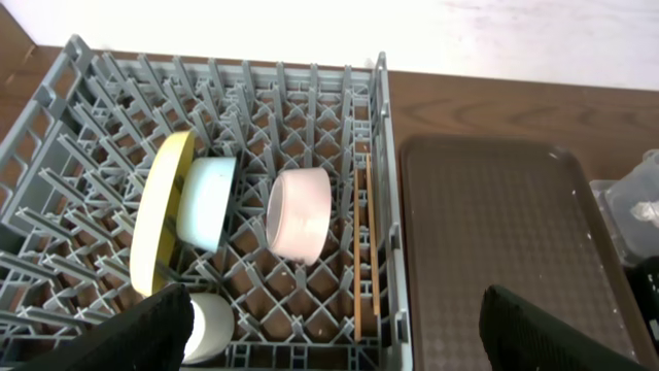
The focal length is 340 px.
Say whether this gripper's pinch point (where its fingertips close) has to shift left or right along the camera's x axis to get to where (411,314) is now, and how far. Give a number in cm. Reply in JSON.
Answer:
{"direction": "right", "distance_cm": 10.2}

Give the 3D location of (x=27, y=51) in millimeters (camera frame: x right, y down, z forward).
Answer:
(-575, -254, 626)

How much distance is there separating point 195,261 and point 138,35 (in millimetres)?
453

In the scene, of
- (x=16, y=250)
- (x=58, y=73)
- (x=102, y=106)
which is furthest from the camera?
(x=102, y=106)

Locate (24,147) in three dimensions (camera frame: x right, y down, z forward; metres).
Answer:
(-0.412, -0.051, 0.443)

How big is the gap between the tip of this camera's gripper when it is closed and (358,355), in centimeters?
33.7

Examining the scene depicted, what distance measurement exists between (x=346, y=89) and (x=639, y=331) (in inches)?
20.37

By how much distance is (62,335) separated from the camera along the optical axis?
0.387m

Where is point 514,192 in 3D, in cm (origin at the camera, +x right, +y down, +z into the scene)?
(28.7, 1.0, 52.4)

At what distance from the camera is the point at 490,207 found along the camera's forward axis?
0.509 metres

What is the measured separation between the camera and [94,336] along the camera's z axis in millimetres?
65

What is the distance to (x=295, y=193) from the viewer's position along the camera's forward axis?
358mm

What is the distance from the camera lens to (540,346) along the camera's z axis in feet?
0.224

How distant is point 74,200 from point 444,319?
0.522 m

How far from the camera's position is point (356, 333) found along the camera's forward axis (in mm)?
396

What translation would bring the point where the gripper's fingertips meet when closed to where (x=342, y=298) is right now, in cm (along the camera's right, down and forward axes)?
(1.4, 10.9, 33.0)

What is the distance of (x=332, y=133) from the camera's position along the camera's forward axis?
1.785ft

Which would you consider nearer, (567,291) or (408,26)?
(567,291)

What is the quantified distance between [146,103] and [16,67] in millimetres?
307

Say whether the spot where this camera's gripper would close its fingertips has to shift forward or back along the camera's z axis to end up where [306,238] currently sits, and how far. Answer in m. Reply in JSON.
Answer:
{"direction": "forward", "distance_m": 0.258}

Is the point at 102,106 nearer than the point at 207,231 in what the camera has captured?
No

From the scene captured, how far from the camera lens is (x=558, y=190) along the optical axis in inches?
20.90

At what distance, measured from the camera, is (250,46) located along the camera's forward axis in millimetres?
622

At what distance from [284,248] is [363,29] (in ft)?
1.373

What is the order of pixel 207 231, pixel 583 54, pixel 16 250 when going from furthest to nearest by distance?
pixel 583 54, pixel 16 250, pixel 207 231

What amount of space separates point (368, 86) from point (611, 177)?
43.2cm

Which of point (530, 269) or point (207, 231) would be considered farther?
point (530, 269)
